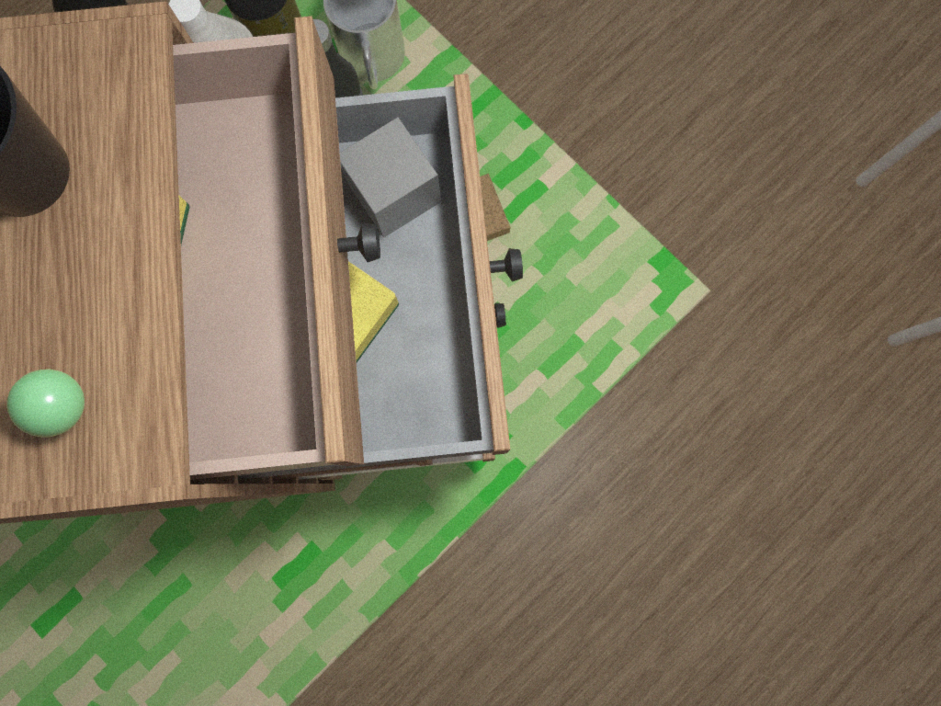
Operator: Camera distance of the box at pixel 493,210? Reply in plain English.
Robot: The box at pixel 493,210 is at a depth of 37.6 inches.
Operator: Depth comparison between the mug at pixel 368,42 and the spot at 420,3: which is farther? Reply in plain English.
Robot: Between the mug at pixel 368,42 and the spot at 420,3, the more distant from the lens is the spot at 420,3.
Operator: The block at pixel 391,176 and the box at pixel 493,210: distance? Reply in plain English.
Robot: The block at pixel 391,176 and the box at pixel 493,210 are 14.0 inches apart.
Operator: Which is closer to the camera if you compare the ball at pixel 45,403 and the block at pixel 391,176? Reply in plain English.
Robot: Between the ball at pixel 45,403 and the block at pixel 391,176, the lens is nearest to the ball.
